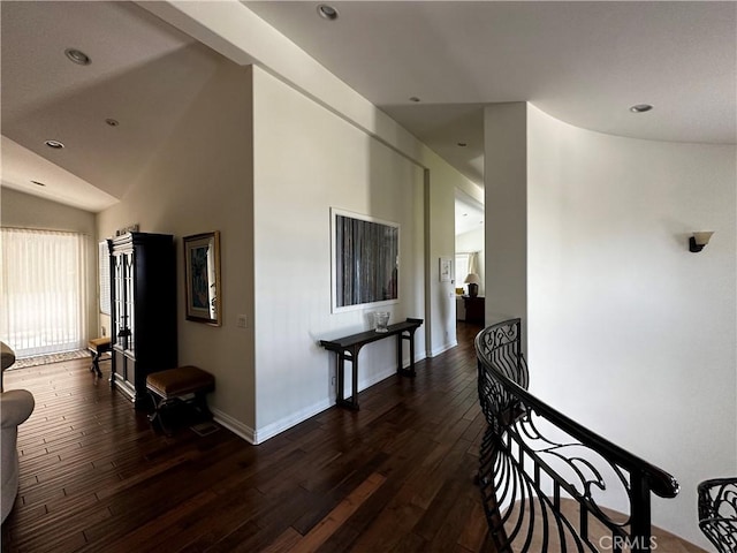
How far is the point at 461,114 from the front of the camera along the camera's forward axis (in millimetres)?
3967

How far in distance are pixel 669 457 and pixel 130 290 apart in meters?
7.08

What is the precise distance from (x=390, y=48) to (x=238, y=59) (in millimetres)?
1280

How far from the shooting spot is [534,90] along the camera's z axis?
3260mm

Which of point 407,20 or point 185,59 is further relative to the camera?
point 185,59

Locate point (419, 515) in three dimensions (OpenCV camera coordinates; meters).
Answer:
(0.32, 1.48, 2.01)

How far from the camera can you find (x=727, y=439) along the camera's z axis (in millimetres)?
4188

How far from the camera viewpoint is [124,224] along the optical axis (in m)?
5.32

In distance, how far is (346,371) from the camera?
376cm

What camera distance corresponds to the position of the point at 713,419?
4215mm

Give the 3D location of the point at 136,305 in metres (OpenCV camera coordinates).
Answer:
(-2.56, 0.32, 3.57)

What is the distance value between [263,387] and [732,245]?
6.02m

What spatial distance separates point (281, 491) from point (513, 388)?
1721 mm

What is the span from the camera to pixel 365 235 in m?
4.05

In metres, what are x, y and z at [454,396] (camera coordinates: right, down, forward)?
(1.01, 1.42, 3.82)

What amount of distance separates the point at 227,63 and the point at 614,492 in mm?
6451

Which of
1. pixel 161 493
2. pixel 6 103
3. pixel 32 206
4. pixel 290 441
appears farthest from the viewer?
pixel 32 206

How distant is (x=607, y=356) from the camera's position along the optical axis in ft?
13.5

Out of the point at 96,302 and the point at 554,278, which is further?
the point at 96,302

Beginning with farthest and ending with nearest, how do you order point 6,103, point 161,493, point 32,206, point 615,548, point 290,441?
point 32,206 → point 6,103 → point 290,441 → point 161,493 → point 615,548

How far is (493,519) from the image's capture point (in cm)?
212

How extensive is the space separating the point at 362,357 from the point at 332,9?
135 inches

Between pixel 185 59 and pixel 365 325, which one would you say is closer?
pixel 185 59
